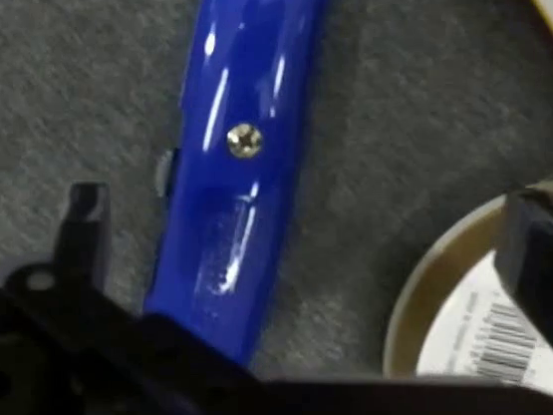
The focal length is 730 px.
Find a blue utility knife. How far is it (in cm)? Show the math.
Position in the image: (243, 72)
Opposite edges: (181, 118), (303, 141)
Size in pixels = √((303 − 181)² + (141 − 118)²) = 124 px
Actual size ≈ 3.1 cm
Distance = focal length × actual size / size in pixels = 730 × 3.1 / 124 = 18.2 cm
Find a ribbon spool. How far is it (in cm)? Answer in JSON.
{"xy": [459, 265], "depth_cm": 18.6}
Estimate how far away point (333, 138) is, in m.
0.19
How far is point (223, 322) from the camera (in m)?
0.19
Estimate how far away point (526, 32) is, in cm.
18.9
